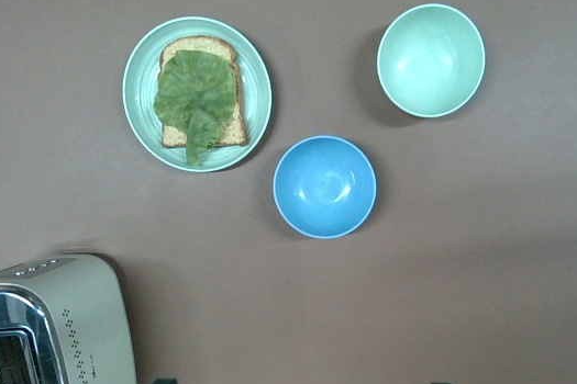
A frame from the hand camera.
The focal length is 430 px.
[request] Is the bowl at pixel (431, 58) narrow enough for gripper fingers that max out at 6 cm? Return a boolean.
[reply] False
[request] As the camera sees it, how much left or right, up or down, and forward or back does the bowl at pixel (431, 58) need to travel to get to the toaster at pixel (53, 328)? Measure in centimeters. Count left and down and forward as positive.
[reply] (+44.6, +34.5, -9.8)
